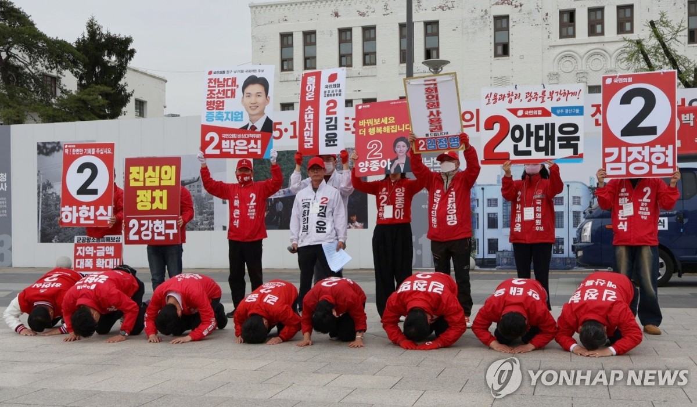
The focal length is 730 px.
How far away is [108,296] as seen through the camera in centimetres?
744

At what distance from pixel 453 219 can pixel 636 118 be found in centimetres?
211

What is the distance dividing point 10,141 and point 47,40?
16100 mm

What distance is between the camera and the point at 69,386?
558 centimetres

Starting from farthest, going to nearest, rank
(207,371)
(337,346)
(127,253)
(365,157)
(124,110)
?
1. (124,110)
2. (127,253)
3. (365,157)
4. (337,346)
5. (207,371)

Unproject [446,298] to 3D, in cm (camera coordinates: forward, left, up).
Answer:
(660, -88, -85)

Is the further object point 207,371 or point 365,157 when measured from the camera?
point 365,157

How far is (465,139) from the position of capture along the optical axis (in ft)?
25.0

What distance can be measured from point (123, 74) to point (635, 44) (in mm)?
27236

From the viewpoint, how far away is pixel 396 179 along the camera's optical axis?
327 inches

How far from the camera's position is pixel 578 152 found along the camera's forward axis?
25.6ft

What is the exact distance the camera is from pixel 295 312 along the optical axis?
774 cm

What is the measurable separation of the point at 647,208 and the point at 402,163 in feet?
8.71

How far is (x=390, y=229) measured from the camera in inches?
322

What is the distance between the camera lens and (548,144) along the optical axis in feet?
25.9

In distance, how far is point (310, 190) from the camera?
28.2ft

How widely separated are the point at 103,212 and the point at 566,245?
34.4 ft

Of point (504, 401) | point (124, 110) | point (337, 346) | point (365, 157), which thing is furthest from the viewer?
point (124, 110)

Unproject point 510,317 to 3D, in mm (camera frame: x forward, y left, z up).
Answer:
(6121, -1351, -951)

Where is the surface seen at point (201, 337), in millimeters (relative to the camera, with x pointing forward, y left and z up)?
(7465, 1494, -1361)

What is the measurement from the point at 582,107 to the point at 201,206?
12.4 meters

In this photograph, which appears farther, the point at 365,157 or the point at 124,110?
the point at 124,110

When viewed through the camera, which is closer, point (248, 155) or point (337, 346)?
point (337, 346)
